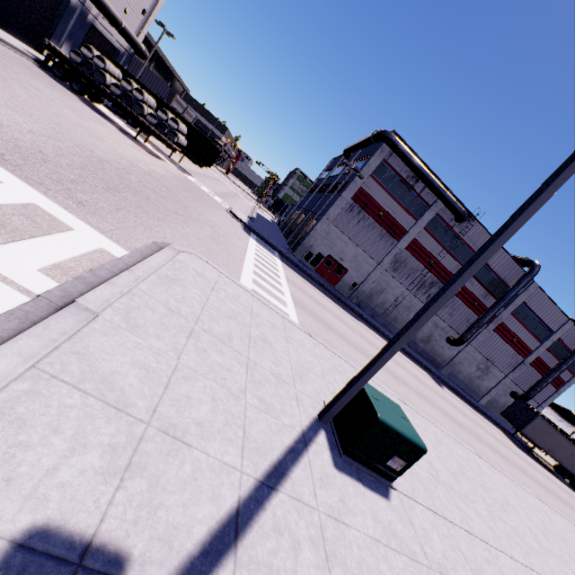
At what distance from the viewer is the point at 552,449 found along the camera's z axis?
3136cm

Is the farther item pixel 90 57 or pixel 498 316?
pixel 498 316

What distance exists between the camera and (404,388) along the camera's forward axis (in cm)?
1502

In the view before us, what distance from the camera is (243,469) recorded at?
3.52 metres

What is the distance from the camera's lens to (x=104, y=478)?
2461 mm

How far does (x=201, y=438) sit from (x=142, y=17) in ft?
131

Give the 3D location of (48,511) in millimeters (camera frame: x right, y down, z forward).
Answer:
(-1713, 1610, 2064)

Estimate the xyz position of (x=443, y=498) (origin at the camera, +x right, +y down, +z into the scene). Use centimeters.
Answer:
(365, 494, 673)

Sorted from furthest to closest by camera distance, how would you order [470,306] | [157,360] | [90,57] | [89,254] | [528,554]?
1. [470,306]
2. [90,57]
3. [528,554]
4. [89,254]
5. [157,360]

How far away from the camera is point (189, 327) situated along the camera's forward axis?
17.3ft

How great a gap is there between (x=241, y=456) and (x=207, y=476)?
618 mm

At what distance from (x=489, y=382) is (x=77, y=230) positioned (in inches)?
1808

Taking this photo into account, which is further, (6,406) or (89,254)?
(89,254)

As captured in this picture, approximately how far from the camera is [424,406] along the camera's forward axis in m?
14.8

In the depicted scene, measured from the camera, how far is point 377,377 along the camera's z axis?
42.6 feet

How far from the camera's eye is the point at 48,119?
1077 centimetres

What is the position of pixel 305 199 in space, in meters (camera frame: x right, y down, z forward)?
(2.96, -14.93, 48.50)

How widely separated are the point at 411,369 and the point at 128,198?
21517 millimetres

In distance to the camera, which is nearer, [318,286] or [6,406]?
[6,406]

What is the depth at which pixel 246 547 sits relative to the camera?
280 centimetres

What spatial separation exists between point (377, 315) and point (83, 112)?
30518 millimetres

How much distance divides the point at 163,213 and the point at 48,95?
9.87m

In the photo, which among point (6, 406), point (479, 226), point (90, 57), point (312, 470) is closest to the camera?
point (6, 406)
